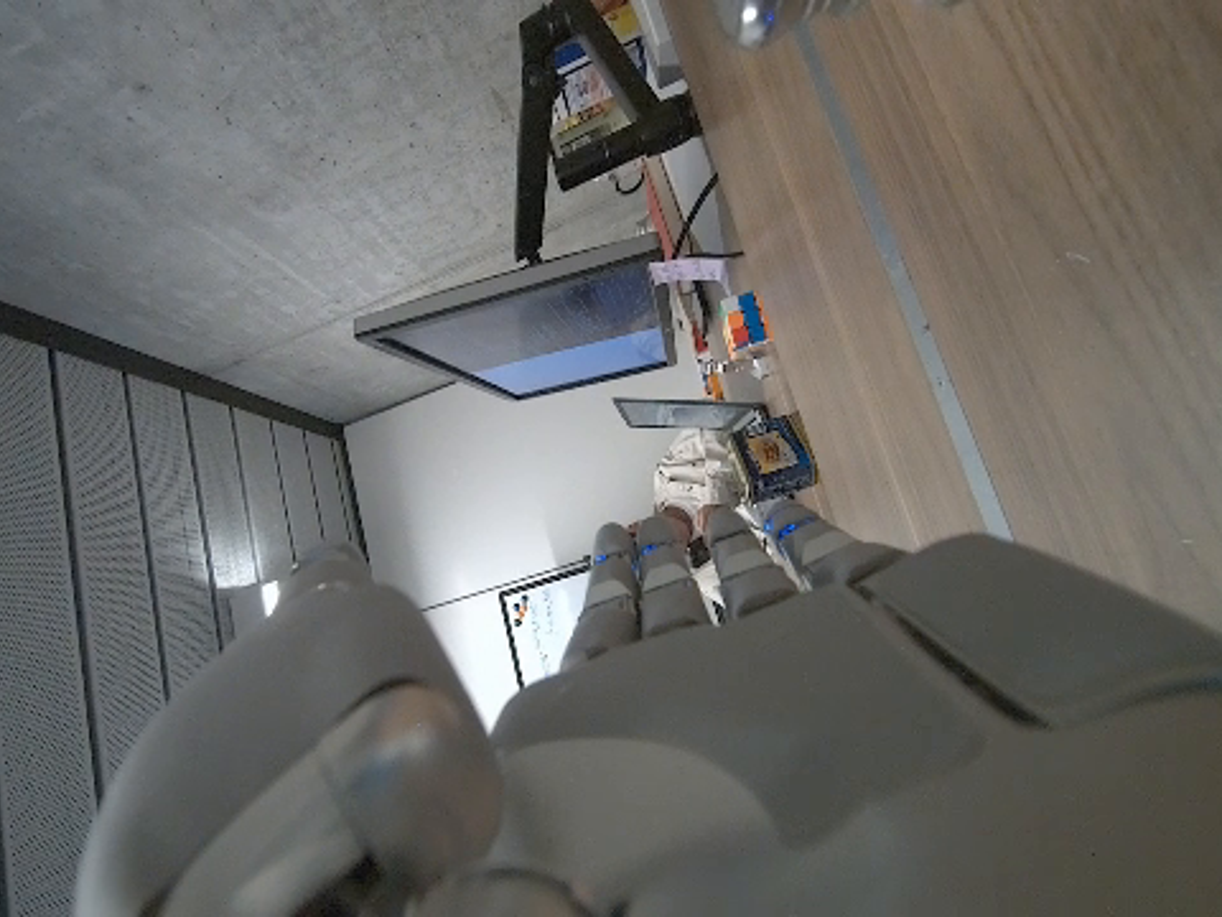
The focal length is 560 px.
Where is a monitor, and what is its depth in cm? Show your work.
Pixel: (548, 329)
Edge pixels: (414, 361), (668, 297)
Size in pixels = √((668 - 414)² + (361 - 297)²) = 262 px
Physical size ≈ 35.4 cm
Distance from the camera = focal length × physical size / size in pixels = 560 × 35.4 / 262 = 75.7 cm
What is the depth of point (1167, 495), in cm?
16.5
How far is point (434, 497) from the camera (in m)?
2.505
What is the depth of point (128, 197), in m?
1.199
